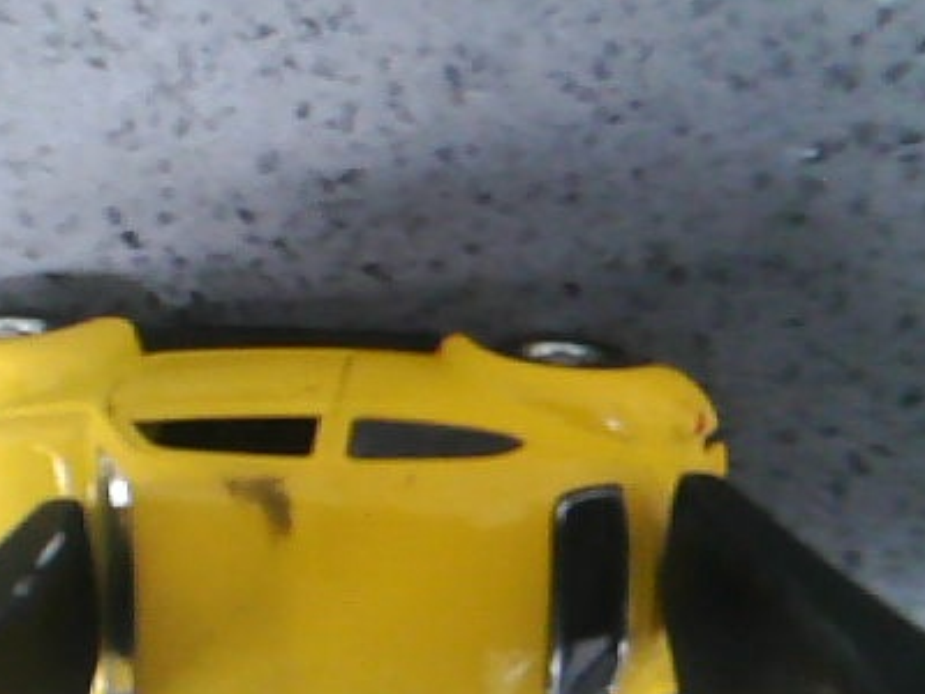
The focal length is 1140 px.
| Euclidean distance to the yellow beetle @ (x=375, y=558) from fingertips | 1.0 centimeters. |
